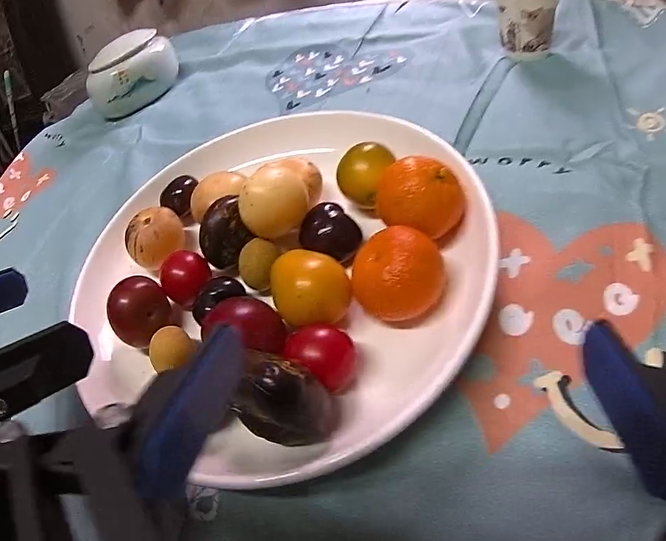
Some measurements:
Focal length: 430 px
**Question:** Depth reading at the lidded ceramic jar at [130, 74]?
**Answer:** 18.0 in

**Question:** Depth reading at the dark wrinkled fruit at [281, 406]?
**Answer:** 6.0 in

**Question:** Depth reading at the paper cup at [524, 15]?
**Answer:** 12.6 in

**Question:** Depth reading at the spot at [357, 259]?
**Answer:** 8.0 in

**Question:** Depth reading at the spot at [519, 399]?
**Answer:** 6.7 in

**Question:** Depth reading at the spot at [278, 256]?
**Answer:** 9.1 in

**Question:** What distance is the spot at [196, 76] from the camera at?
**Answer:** 20.5 in

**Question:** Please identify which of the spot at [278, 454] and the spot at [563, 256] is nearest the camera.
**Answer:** the spot at [278, 454]

